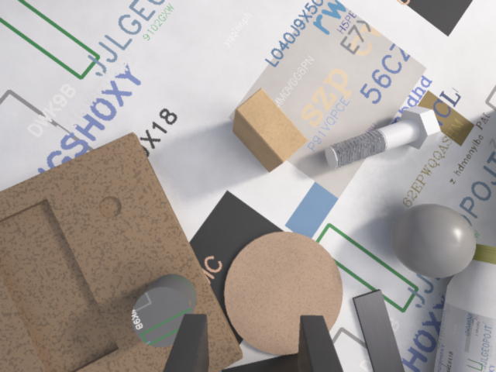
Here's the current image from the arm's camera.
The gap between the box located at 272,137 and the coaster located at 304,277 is 5.0 centimetres.
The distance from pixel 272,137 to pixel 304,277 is 12.3 centimetres.
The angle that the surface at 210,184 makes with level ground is 0°.
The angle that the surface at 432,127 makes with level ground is 0°.
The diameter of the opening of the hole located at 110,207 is 1.7 centimetres.
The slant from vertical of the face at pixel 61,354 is 90°.
